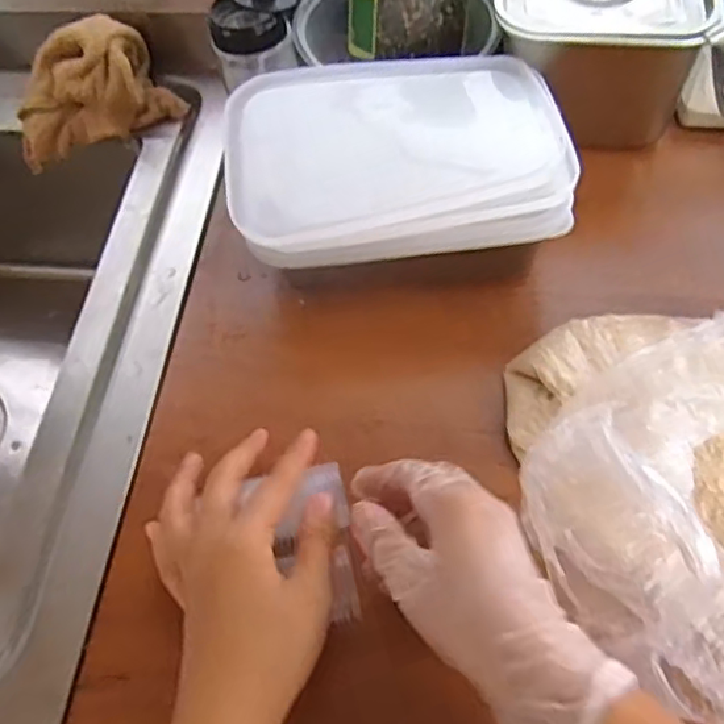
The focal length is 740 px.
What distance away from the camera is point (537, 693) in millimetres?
299

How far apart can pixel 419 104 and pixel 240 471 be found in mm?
285

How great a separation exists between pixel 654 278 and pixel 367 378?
0.756ft

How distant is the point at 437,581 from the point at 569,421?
11.2 cm

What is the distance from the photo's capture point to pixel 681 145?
0.621 metres

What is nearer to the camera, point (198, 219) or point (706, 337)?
point (706, 337)

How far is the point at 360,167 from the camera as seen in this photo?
500 millimetres

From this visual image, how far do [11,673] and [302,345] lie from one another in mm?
262

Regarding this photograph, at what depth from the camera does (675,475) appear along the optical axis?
0.373 meters

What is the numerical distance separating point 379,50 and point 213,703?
47.8 centimetres

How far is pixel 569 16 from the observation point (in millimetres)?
544

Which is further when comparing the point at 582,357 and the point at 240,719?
the point at 582,357

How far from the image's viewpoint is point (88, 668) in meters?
0.420

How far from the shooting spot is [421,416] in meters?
0.492

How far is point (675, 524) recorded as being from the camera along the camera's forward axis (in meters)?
0.320

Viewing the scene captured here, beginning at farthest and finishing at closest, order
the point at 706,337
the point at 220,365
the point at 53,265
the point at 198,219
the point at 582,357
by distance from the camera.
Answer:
1. the point at 53,265
2. the point at 198,219
3. the point at 220,365
4. the point at 582,357
5. the point at 706,337

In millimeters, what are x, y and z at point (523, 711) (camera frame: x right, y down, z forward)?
(65, 140, 304)

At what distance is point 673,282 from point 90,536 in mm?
434

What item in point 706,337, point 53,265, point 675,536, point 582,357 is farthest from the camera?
point 53,265

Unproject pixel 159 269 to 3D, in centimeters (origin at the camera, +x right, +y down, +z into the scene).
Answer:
(-15.3, -7.1, 56.7)

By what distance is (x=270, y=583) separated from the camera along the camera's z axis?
1.209 feet

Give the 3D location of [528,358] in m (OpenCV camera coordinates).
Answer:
(0.108, -0.002, 0.481)

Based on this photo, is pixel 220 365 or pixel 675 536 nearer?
pixel 675 536
